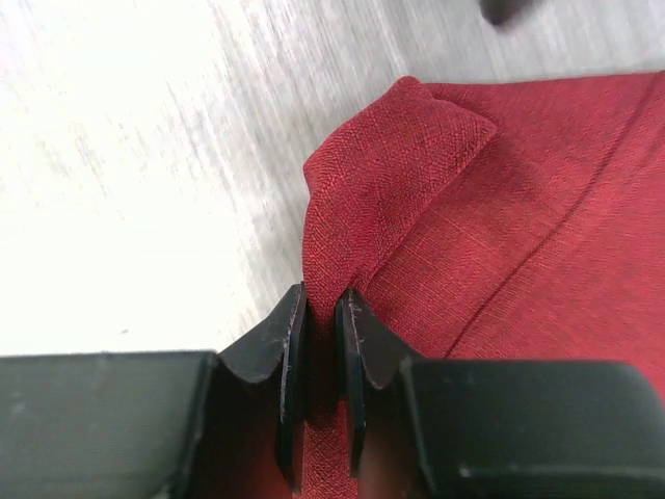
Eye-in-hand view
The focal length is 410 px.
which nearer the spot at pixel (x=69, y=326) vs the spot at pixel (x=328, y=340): the spot at pixel (x=328, y=340)
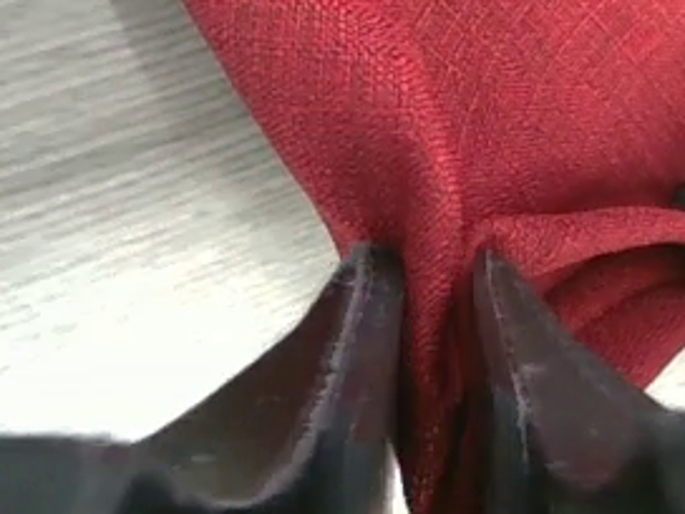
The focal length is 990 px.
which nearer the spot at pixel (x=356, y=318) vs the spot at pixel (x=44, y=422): the spot at pixel (x=356, y=318)
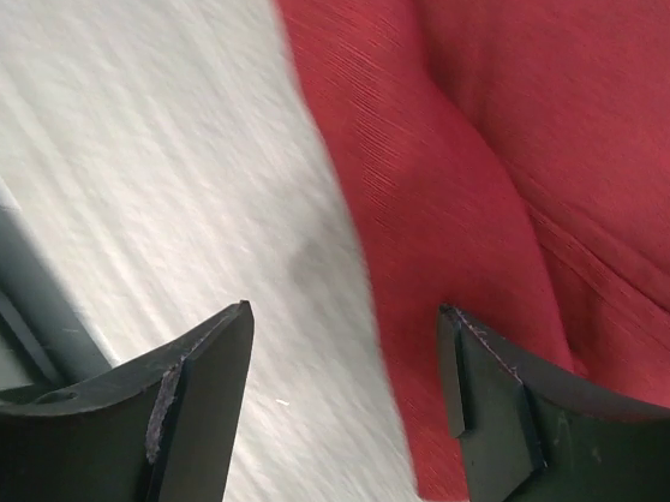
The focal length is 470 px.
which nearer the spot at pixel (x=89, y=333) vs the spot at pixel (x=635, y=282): the spot at pixel (x=635, y=282)
